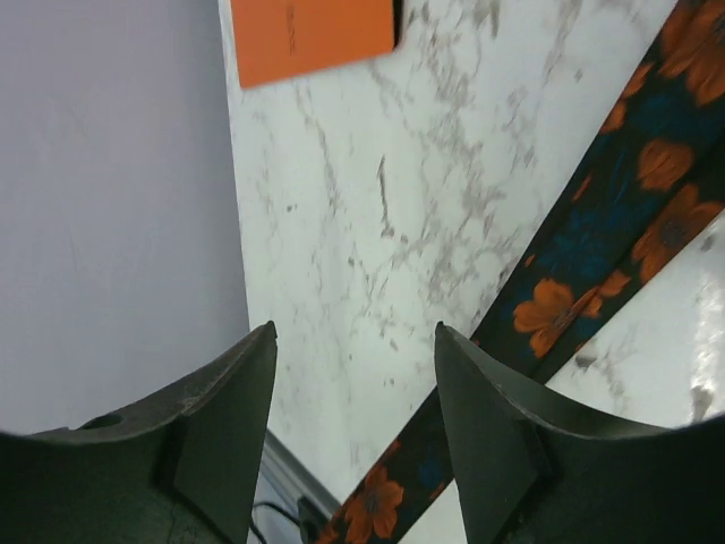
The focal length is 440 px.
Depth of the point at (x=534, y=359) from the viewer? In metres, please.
Around 0.234 metres

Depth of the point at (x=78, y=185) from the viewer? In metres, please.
Around 0.576 metres

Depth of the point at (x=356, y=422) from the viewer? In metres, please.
Around 0.436 metres

